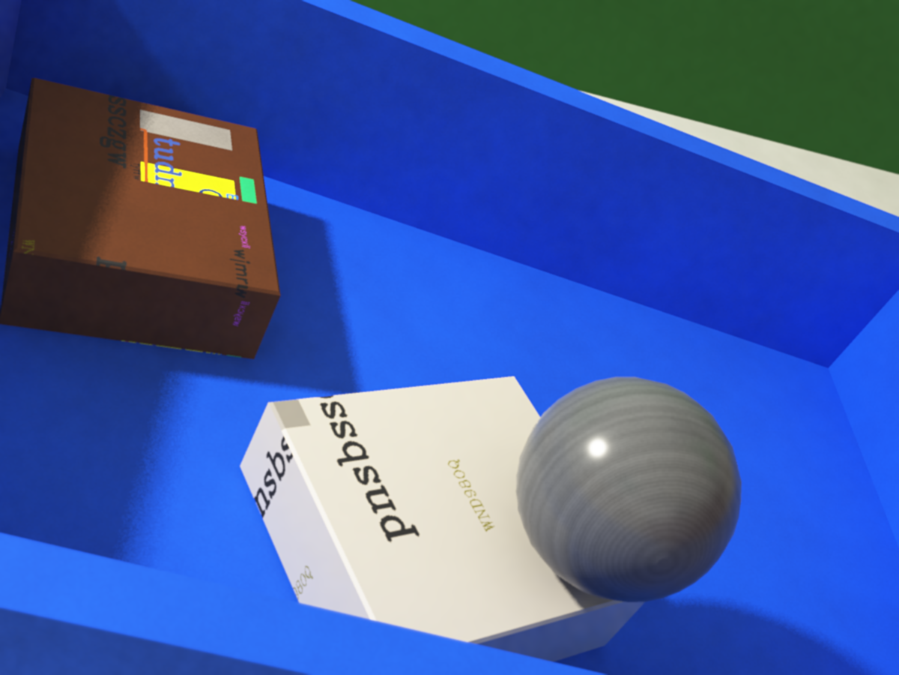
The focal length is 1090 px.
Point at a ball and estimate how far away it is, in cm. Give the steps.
Position in the image: (628, 489)
Endpoints: (516, 489), (741, 489)
Apparent span = 741 - 516 = 225 px
Physical span: about 5.5 cm
Depth = focal length * physical span / apparent span = 1090 * 5.5 / 225 = 26.6 cm
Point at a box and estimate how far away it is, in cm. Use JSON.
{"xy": [419, 516], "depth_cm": 28.1}
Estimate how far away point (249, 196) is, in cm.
34.8
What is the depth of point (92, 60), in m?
0.378
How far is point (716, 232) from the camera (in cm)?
43.0
